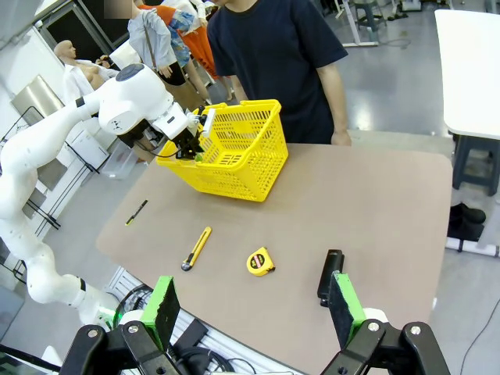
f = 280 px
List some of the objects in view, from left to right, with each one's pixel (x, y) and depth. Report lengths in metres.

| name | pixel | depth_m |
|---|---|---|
| clear plastic bin | [122, 160] | 3.432 |
| mannequin | [149, 36] | 1.891 |
| mannequin | [178, 22] | 2.067 |
| yellow utility knife | [189, 262] | 0.763 |
| yellow tape measure | [259, 263] | 0.652 |
| black shoe | [464, 230] | 1.190 |
| dark stool | [465, 144] | 1.175 |
| white table | [469, 44] | 0.842 |
| black shoe | [473, 216] | 1.192 |

